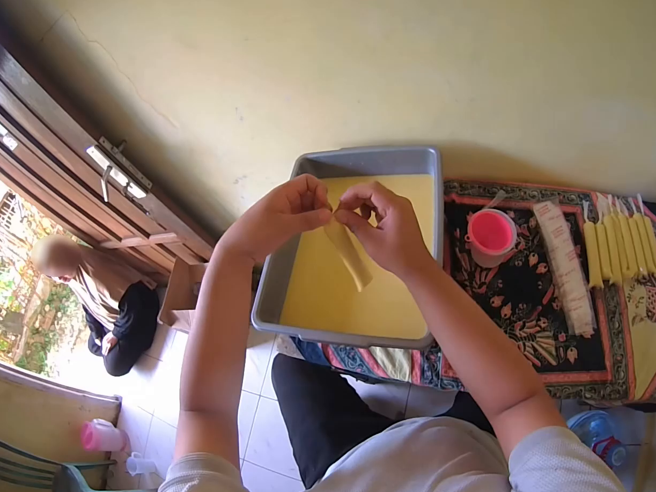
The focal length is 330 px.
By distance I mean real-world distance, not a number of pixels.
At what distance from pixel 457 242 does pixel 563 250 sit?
23.0 cm

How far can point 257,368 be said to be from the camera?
1326mm

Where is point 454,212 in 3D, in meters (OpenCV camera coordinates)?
(0.264, -0.072, 0.655)

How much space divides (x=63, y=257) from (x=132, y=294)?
43.7 centimetres

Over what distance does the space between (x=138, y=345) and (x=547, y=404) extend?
181.7 cm

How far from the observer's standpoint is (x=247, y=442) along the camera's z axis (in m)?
1.193

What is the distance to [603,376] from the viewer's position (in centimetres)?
40.9

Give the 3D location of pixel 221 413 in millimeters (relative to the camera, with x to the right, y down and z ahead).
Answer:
(-155, 243, 419)

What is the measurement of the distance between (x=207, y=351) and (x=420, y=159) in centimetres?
51.0

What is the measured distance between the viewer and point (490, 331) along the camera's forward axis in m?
0.374

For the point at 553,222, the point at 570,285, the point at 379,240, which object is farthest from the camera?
the point at 553,222

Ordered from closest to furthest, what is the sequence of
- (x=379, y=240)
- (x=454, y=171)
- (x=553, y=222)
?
(x=379, y=240), (x=553, y=222), (x=454, y=171)

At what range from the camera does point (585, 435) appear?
2.347 feet

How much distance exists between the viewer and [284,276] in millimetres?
621

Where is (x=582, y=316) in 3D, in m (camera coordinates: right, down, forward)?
(0.470, 0.120, 0.463)

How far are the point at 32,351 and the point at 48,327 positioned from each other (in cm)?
70.1

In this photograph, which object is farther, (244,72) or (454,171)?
(454,171)

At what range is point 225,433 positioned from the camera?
40.4cm

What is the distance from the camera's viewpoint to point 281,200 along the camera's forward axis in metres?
0.409

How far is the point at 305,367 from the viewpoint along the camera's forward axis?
2.249ft

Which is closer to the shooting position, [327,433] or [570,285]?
[570,285]

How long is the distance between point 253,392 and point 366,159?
110.6 cm
